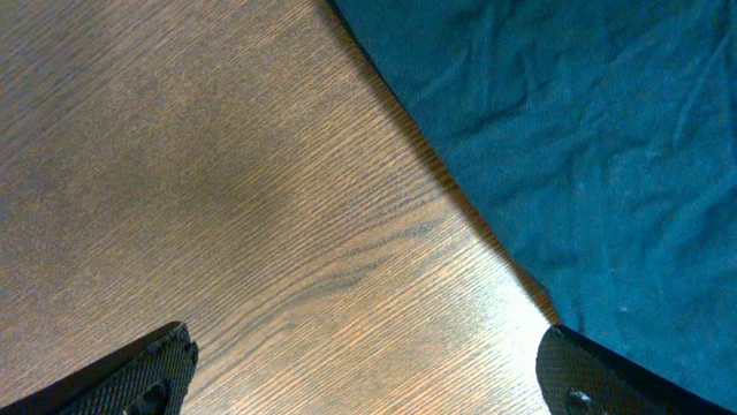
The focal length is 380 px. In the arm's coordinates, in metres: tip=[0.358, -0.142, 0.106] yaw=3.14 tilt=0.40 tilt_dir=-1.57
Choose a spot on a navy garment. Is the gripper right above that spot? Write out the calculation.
Navy garment: pixel (567, 96)
Spot straight below the gripper: (366, 261)
Error right in the image ≈ 0.100 m
Error up in the image ≈ 0.087 m
Image right, in the arm's axes = (cos(yaw), sin(yaw)) = (cos(3.14), sin(3.14)) = (-1.000, 0.002)
Image up, in the arm's axes = (-sin(yaw), cos(yaw)) = (-0.002, -1.000)
Move = error right × image right + error up × image up = 0.100 × (-1.000, 0.002) + 0.087 × (-0.002, -1.000) = (-0.100, -0.087) m
Target = tip + move = (0.358, -0.142) + (-0.100, -0.087) = (0.258, -0.229) m
Length of the move = √((-0.100)² + (-0.087)²) = 0.133 m
Lined up (within 0.02 m)? 0.133 ≥ 0.02, so no
